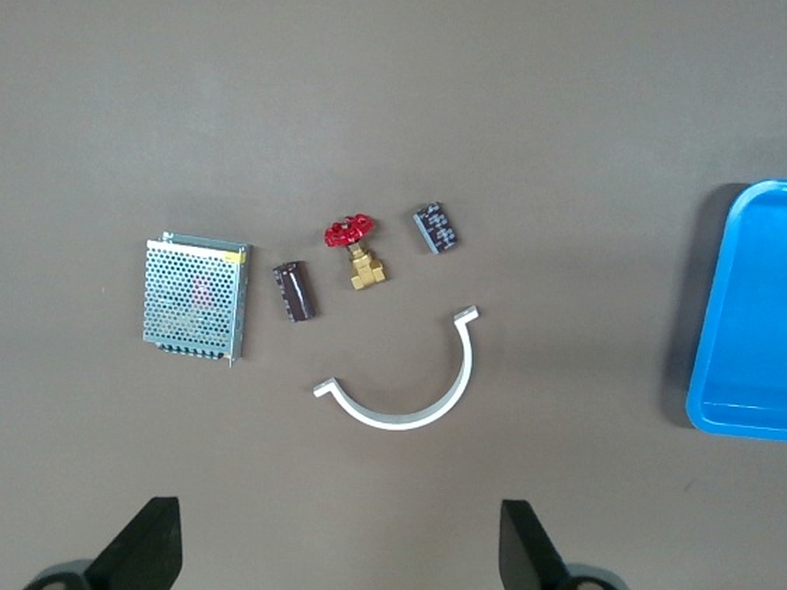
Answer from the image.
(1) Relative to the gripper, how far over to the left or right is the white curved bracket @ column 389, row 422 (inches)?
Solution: Right: 1.1 in.
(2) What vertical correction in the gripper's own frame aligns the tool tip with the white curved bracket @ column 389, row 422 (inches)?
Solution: Down: 3.4 in.
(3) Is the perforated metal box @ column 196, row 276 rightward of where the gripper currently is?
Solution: Nope.
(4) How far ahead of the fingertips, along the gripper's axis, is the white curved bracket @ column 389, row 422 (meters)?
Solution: 0.437 m.
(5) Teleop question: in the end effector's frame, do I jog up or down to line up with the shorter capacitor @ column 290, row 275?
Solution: Up.
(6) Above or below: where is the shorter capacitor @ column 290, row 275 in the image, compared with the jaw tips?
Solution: Above.
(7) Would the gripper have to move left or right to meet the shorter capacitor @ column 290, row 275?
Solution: Left.
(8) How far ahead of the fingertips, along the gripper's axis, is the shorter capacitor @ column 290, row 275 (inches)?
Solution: 16.4 in.
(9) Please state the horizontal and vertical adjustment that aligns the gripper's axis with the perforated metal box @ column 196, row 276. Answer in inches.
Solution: Left: 6.9 in and up: 3.0 in.
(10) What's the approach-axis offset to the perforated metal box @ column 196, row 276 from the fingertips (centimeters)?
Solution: 40.6 cm.
